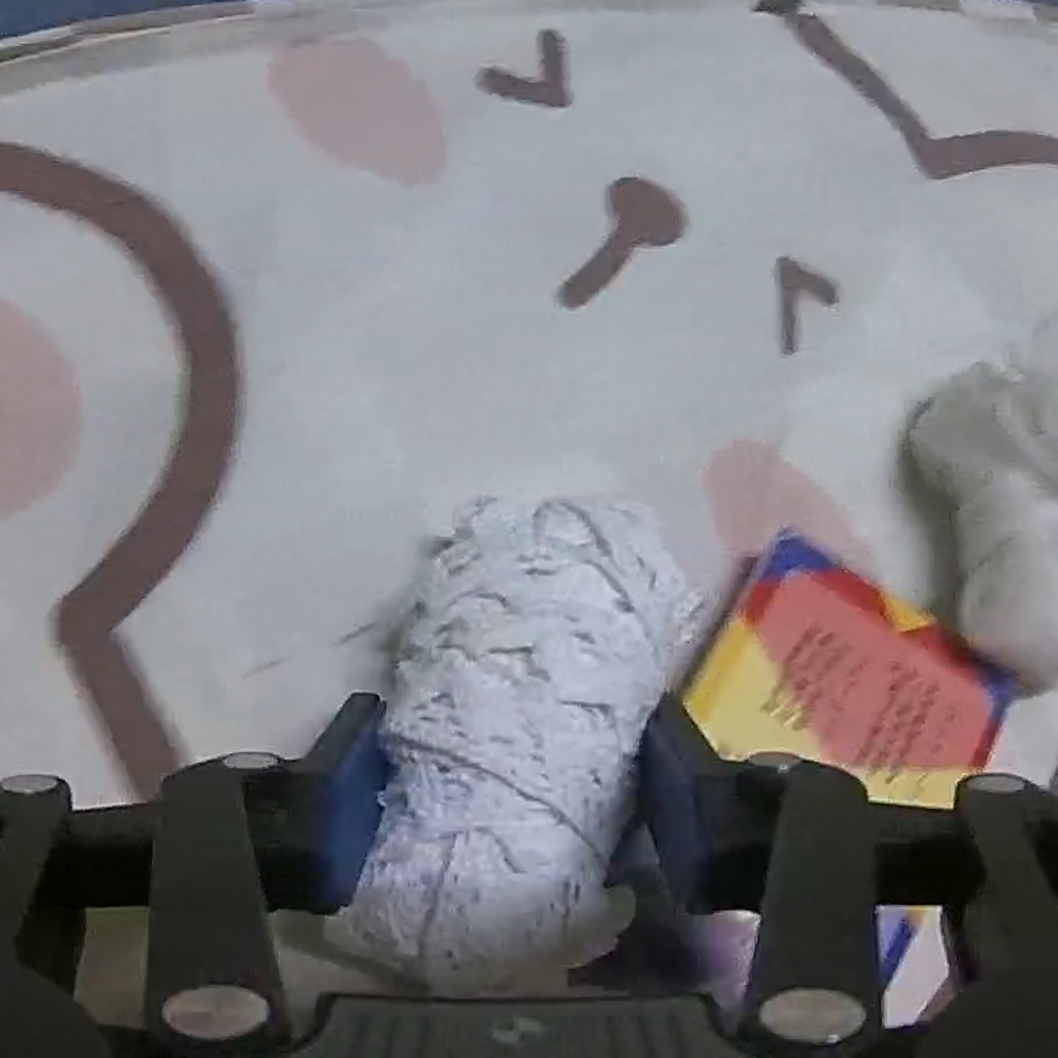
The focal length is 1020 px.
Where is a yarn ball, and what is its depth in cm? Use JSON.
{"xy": [516, 714], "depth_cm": 13.4}
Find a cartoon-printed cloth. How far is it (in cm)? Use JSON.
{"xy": [379, 306], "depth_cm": 19.4}
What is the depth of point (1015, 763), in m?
0.189
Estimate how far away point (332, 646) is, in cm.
17.4
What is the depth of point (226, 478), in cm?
17.9
